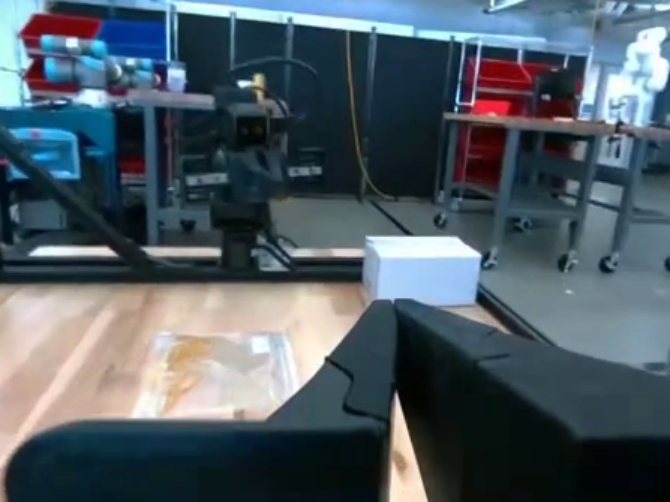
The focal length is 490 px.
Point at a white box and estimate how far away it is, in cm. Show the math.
Location: (423, 268)
Edge pixels: (363, 271), (478, 271)
Apparent size = 478 - 363 = 115 px
Real size ≈ 17.2 cm
Depth = focal length * real size / apparent size = 490 * 17.2 / 115 = 73.3 cm
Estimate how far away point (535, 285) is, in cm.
306.1
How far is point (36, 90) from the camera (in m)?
3.17
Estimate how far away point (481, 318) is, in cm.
68.4
